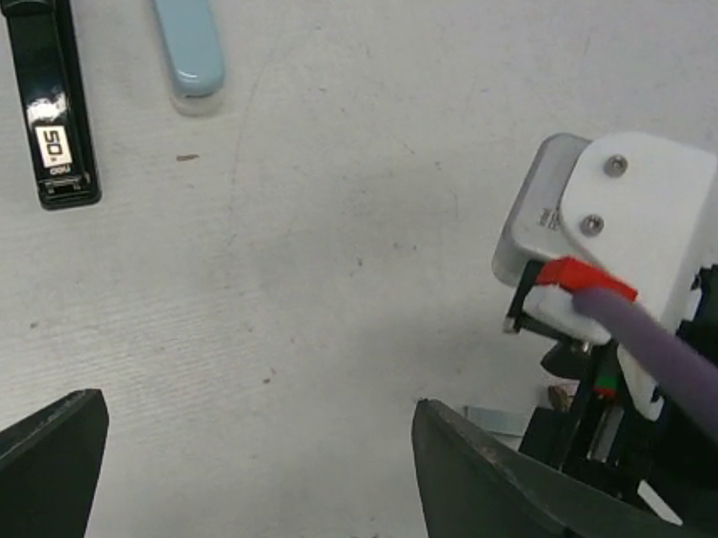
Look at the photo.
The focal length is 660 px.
Operator: how far is the black stapler at [42, 71] in front of gripper along the direction its pointing
a. 4.1 in
b. 8.7 in
Robot: b. 8.7 in
Operator: Left or right of the claw is the black stapler at [42, 71]?
a. left
b. right
Robot: a. left
